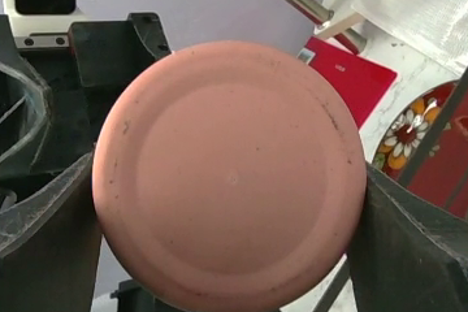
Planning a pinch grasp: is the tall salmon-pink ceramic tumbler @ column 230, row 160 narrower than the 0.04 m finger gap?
no
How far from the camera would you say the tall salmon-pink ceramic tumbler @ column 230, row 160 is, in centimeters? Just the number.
10.7
